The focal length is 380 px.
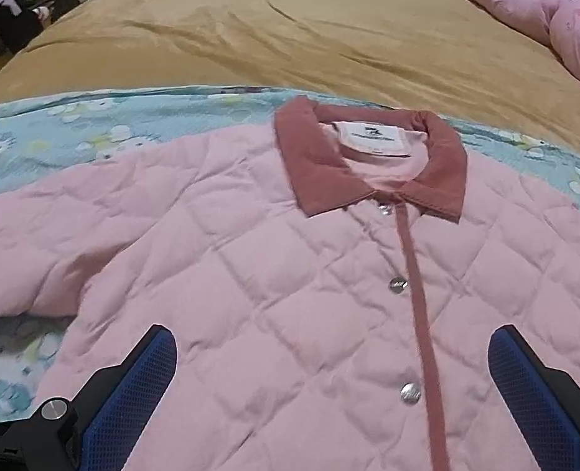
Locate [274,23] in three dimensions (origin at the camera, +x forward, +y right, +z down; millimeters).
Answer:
(761, -45, -468)

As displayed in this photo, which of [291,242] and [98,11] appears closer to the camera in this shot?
[291,242]

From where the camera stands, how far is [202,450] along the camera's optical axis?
0.213 metres

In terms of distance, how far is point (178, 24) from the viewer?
732 mm

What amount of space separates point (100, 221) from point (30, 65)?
584 millimetres

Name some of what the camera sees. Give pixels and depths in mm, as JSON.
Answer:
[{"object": "pink quilted jacket", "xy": [304, 326], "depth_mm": 288}, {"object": "blue cartoon-print blanket", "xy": [20, 140], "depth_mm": 441}, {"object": "tan bed", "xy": [330, 28], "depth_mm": 761}]

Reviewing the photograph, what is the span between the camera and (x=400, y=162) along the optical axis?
0.424 meters

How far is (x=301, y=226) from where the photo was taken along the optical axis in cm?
35.3

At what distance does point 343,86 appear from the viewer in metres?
0.564

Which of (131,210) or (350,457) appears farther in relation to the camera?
(131,210)

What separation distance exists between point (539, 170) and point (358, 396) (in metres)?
0.443

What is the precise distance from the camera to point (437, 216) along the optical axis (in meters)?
0.370

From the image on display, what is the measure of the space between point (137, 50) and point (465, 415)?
762 mm

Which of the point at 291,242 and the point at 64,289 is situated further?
the point at 291,242

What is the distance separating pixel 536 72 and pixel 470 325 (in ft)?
2.777

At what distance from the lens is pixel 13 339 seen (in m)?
0.267

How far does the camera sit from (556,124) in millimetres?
589

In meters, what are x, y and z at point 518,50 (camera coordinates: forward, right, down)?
(0.882, 0.658, -0.547)
